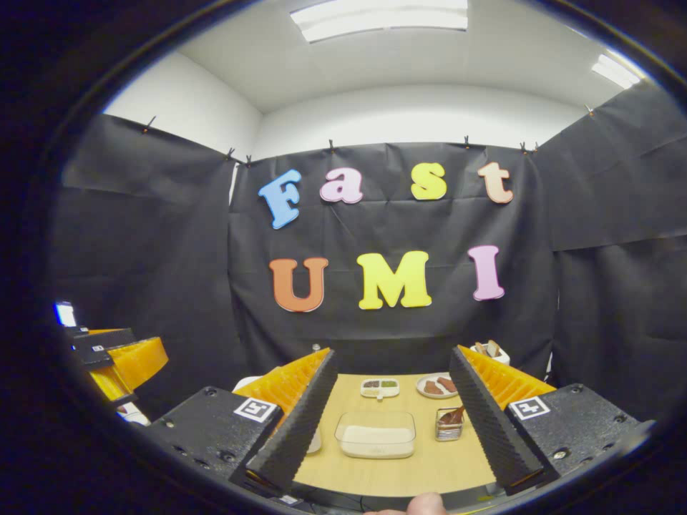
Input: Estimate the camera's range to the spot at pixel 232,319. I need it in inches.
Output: 43.0 in
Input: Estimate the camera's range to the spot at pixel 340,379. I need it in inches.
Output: 37.4 in
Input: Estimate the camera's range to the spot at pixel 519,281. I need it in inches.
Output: 37.8 in
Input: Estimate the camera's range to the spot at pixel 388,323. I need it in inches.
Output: 42.0 in
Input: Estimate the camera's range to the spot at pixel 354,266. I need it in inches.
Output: 45.5 in
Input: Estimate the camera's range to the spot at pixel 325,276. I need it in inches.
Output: 45.9 in
